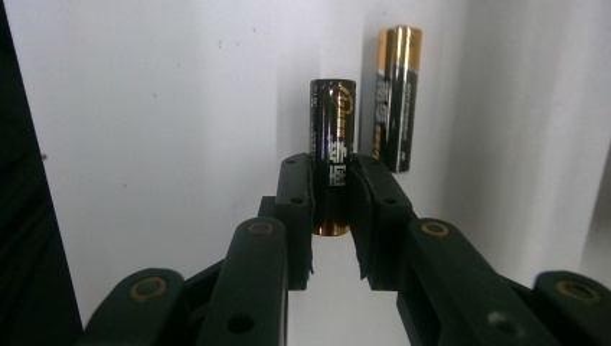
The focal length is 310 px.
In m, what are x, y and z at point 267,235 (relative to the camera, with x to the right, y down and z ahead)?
(-0.008, 0.014, 0.069)

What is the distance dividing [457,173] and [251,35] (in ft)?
0.316

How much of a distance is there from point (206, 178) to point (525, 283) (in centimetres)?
14.9

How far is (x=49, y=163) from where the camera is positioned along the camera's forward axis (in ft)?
0.389

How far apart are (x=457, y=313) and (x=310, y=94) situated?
0.210 ft

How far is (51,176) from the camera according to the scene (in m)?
0.120

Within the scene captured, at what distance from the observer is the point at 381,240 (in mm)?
76

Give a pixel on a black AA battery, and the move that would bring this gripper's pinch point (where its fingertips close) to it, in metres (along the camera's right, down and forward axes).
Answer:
(332, 136), offset (-0.001, -0.017, -0.025)

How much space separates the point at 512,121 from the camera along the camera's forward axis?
0.405 ft

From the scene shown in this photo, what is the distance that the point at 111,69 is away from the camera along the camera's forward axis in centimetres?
11.1

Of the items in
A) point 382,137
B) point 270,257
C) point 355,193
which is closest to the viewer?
point 270,257

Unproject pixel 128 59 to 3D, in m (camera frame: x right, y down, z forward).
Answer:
(-0.063, -0.040, 0.111)

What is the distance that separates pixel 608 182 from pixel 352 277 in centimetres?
11.6

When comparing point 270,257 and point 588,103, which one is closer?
point 270,257

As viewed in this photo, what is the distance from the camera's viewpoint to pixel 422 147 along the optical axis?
124 millimetres

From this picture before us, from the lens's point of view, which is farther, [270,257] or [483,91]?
[483,91]

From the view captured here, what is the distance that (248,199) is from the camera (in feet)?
0.412

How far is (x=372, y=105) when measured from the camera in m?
0.119
